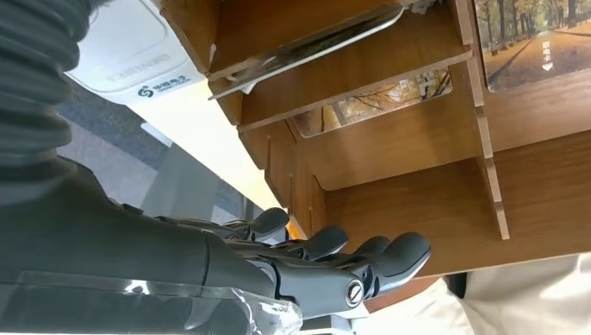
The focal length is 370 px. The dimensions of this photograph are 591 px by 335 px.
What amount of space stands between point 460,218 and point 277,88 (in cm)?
12.1

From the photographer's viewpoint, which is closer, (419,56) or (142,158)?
(419,56)

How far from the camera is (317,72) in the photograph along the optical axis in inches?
6.26

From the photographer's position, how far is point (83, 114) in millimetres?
1502

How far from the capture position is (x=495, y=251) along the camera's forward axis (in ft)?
0.60

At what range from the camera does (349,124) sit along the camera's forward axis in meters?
0.21

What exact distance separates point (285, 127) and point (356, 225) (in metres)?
0.07

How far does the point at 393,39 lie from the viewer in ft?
0.48

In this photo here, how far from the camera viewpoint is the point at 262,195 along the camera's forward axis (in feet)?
1.38

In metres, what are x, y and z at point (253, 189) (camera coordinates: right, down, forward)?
(-0.044, 0.024, 0.407)

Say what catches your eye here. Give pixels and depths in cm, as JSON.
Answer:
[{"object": "box wall", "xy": [401, 60], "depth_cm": 14.1}, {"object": "key card", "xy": [556, 17], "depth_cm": 15.8}, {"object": "white card reader", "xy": [128, 51], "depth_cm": 20.7}]

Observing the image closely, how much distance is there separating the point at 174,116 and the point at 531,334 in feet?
2.20

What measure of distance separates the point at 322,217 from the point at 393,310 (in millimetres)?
444

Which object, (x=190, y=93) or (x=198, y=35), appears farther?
(x=190, y=93)

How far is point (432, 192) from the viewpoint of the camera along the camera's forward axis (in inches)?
8.38

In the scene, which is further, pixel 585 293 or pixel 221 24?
pixel 585 293

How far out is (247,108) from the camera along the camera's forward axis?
0.17 m

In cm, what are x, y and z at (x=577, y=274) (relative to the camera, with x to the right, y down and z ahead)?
(50.5, 19.2, 63.4)
